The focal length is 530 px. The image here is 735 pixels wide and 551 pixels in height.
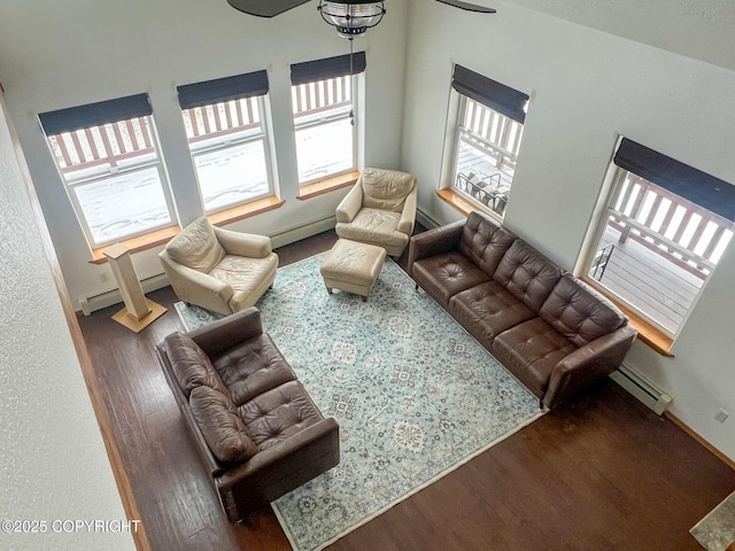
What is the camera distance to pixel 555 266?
4973 mm

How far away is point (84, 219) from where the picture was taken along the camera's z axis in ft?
16.8

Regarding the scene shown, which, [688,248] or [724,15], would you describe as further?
[688,248]

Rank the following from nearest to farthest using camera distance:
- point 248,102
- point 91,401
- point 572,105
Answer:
1. point 91,401
2. point 572,105
3. point 248,102

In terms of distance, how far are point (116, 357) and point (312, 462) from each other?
2369 millimetres

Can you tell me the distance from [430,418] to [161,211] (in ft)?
11.3

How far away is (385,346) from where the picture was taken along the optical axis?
515cm

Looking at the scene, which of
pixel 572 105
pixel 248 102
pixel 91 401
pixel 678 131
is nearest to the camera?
pixel 91 401

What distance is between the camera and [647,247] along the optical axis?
15.0 feet

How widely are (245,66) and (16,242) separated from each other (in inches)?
170

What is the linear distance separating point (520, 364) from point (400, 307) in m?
1.47

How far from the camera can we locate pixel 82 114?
4535 millimetres

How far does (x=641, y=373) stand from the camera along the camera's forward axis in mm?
4684

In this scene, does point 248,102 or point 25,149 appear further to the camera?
point 248,102

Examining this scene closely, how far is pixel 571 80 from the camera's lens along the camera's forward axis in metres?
4.32

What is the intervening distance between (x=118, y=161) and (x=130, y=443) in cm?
259

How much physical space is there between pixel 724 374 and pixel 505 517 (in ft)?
6.50

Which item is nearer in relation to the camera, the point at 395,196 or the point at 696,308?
the point at 696,308

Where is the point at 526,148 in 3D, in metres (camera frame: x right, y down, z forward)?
(1.48, -1.18, 4.97)

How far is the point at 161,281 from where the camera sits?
18.9ft

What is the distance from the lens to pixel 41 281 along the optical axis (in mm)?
1598

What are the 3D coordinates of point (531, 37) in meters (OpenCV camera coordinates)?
(1.38, -2.01, 4.51)

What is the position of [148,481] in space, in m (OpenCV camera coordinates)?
(-1.67, 1.58, 4.08)
